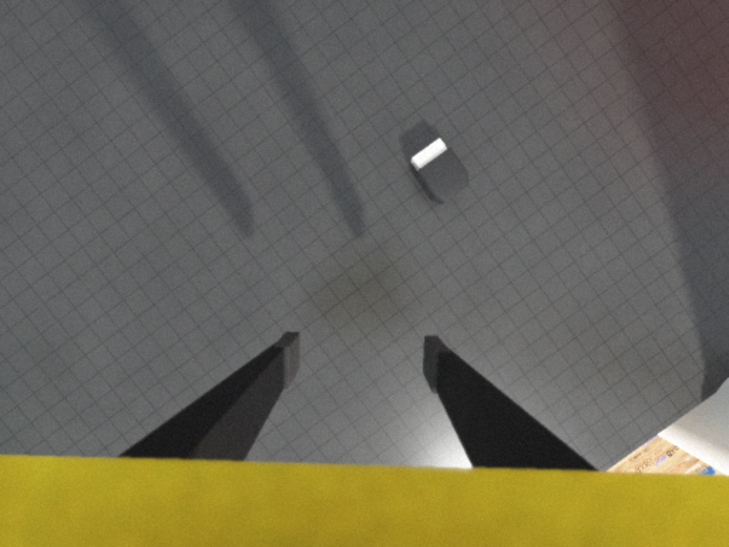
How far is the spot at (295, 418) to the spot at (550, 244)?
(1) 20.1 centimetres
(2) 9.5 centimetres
(1) 20.1 centimetres
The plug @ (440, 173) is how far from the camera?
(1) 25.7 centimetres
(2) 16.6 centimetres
(2) 16.6 centimetres
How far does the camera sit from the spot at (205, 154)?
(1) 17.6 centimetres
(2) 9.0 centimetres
(1) 17.6 centimetres
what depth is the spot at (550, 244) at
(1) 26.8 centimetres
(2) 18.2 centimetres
(2) 18.2 centimetres
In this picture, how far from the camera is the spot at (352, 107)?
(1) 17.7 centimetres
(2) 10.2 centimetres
(1) 17.7 centimetres
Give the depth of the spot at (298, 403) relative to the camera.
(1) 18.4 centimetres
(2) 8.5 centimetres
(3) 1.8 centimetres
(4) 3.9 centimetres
(1) 18.4 centimetres
